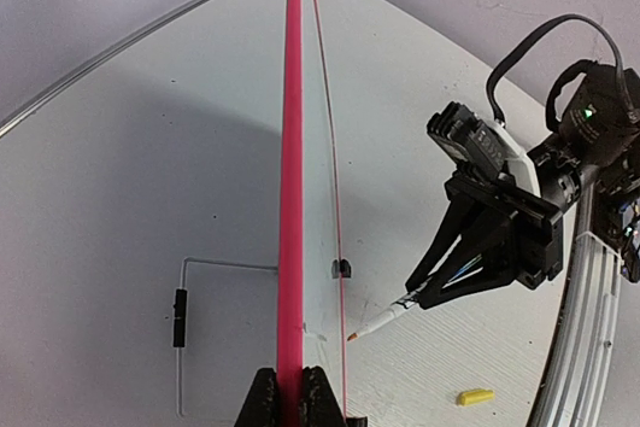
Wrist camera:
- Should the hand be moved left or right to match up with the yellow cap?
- right
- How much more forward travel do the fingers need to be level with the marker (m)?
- 0.132m
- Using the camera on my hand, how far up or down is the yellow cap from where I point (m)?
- 0.285m down
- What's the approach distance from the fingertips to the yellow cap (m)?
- 0.165m
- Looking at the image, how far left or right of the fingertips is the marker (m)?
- 0.069m to the right
